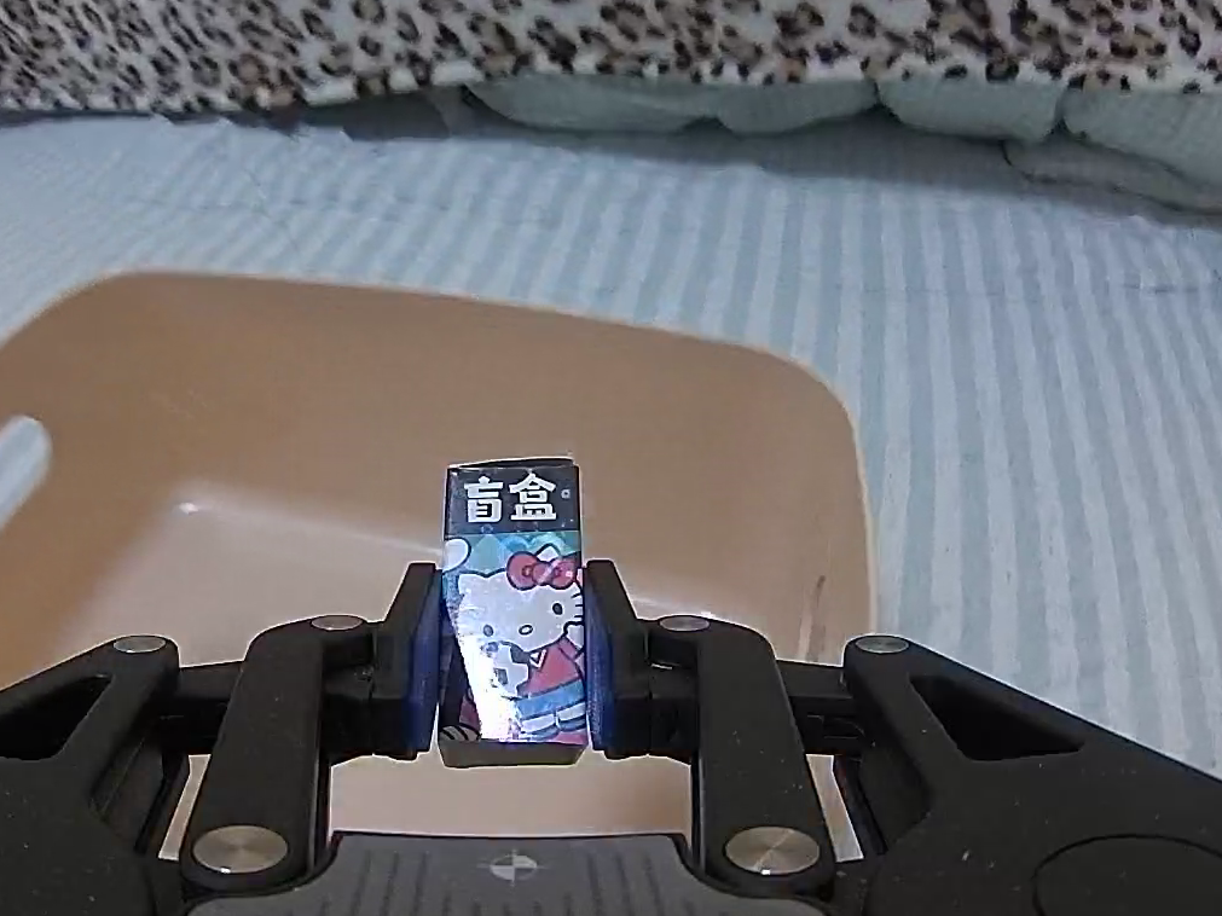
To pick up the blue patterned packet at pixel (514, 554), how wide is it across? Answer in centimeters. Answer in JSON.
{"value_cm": 1.8}
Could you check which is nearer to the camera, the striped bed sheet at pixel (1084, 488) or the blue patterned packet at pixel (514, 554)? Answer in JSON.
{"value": "blue patterned packet"}
